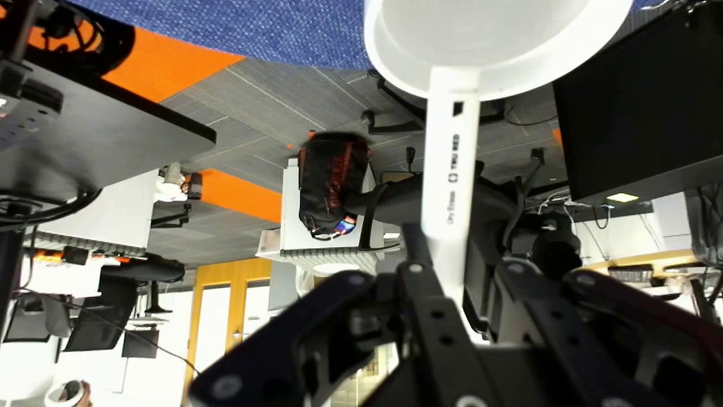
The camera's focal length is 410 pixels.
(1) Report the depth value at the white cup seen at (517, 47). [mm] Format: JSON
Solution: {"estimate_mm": 174}
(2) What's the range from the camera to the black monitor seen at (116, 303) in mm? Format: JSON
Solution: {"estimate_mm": 4081}
